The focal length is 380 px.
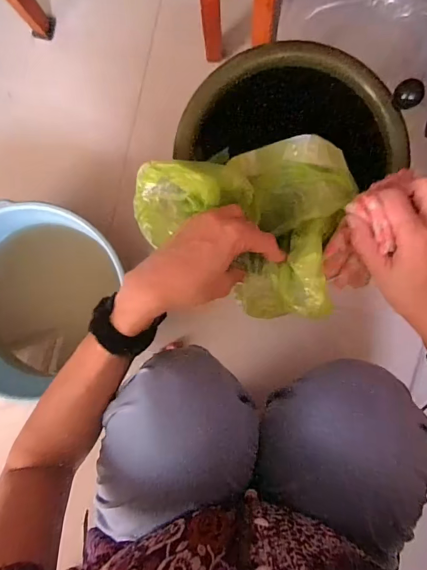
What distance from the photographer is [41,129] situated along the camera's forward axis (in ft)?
2.279

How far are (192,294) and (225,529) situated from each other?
18.7 cm

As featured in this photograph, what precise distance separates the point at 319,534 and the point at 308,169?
0.310 metres

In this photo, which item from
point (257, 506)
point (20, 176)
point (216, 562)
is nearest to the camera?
point (216, 562)

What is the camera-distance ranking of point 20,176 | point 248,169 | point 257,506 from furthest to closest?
point 20,176 → point 248,169 → point 257,506

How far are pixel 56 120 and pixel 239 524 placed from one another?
2.310 ft

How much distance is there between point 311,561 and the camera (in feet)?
0.925

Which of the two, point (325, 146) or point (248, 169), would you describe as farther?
point (248, 169)

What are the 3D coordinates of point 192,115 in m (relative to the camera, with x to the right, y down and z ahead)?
(-0.021, -0.164, 0.370)

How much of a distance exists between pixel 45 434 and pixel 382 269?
1.068 feet

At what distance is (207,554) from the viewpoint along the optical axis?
0.276 m

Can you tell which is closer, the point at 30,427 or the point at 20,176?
the point at 30,427

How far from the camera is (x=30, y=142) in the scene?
69.2 cm

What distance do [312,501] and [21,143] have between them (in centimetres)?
71.7

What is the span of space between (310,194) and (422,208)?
9.5 centimetres

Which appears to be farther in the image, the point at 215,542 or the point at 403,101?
the point at 403,101

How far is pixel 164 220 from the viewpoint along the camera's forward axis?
1.191ft

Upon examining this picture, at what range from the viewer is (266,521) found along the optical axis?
0.317m

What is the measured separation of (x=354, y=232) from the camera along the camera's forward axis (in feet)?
1.137

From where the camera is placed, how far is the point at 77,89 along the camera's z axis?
2.327ft

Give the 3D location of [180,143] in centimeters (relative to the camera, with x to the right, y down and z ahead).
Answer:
(-3.2, -13.9, 37.6)

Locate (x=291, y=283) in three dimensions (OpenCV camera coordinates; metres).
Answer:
(0.072, -0.001, 0.351)

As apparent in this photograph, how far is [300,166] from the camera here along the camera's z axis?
0.360 m
